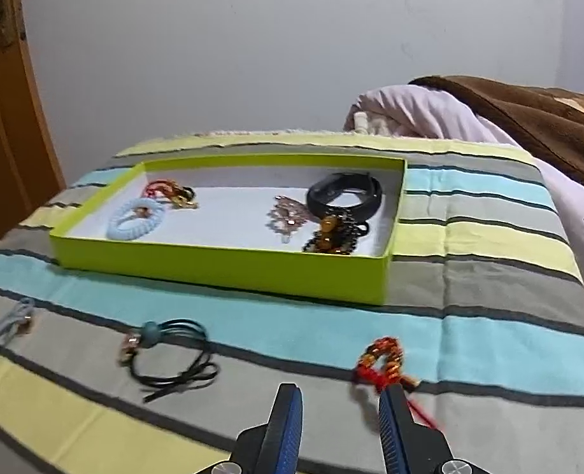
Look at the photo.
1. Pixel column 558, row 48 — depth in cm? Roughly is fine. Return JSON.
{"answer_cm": 135}
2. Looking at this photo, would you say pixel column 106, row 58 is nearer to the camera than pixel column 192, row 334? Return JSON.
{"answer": false}
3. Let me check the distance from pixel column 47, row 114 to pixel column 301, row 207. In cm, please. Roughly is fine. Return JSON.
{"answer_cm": 138}
